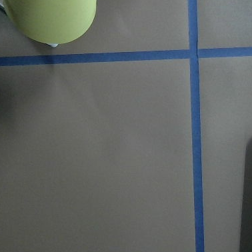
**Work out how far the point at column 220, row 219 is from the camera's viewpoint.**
13.5 inches

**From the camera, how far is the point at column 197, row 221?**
13.5 inches

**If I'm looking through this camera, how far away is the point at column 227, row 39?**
13.3 inches

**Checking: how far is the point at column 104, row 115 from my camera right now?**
13.6 inches

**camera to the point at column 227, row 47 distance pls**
13.3 inches

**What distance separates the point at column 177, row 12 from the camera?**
13.3 inches

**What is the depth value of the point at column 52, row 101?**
13.7 inches

